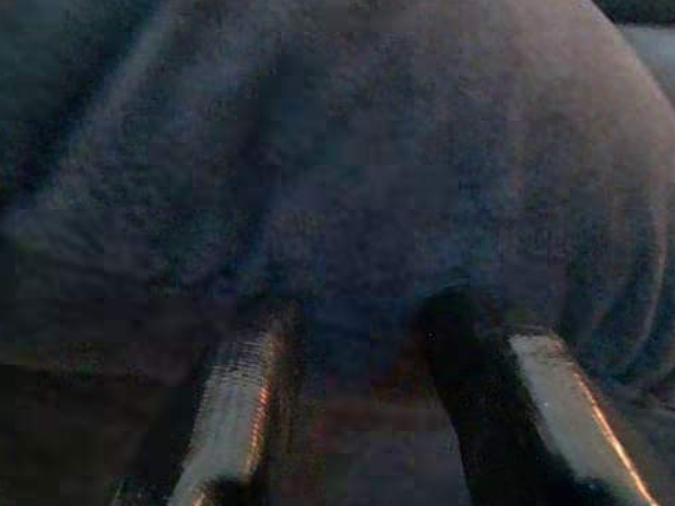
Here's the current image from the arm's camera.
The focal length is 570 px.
Query: Distance of point (401,50) from the lens?
Result: I'd say 0.091 meters.
Query: I'm wondering how far point (336,81) is from point (431,298).
Result: Approximately 0.043 meters.
Query: I need to know: is point (336,81) over 0.22 meters from the camera?
Result: No.
